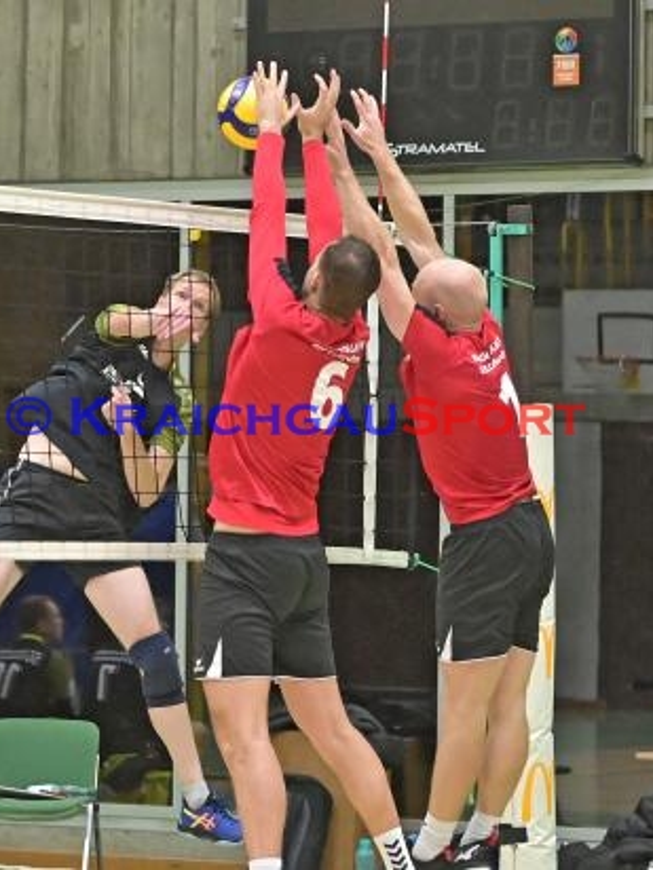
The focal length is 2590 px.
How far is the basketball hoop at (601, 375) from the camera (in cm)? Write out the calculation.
Opposite edges: (562, 371), (652, 374)
Physical size ≈ 41.2 cm
Apparent size = √((652 − 562)² + (374 − 371)²) = 90 px
Depth = focal length × physical size ÷ apparent size = 2590 × 41.2 ÷ 90 = 1185.6 cm
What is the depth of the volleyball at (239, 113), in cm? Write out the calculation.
Opposite edges: (241, 76), (247, 151)
Physical size ≈ 29.7 cm
Apparent size = √((247 − 241)² + (151 − 76)²) = 75 px
Depth = focal length × physical size ÷ apparent size = 2590 × 29.7 ÷ 75 = 1025.6 cm
